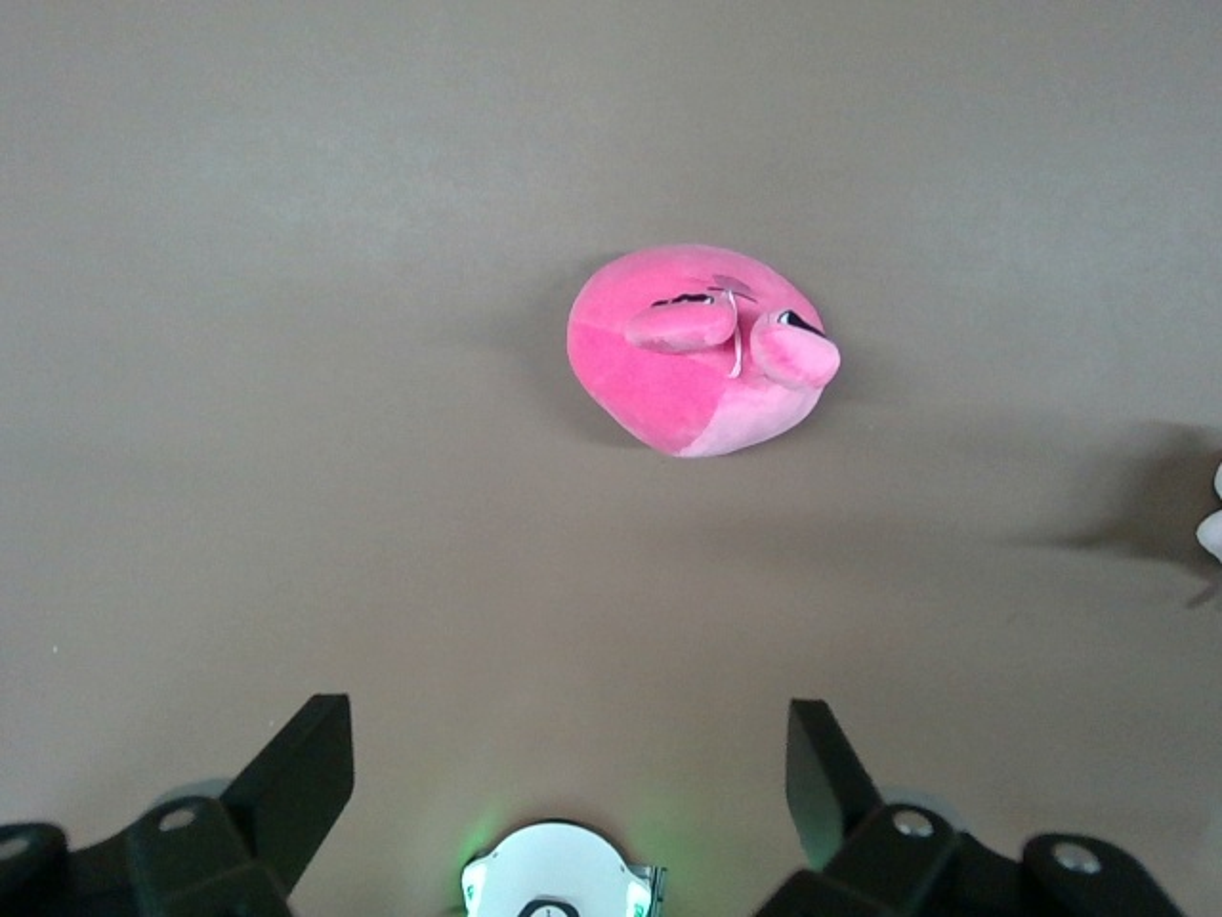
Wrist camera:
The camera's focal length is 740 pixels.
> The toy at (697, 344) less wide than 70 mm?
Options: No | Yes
No
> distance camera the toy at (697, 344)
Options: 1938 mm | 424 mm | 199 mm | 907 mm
424 mm
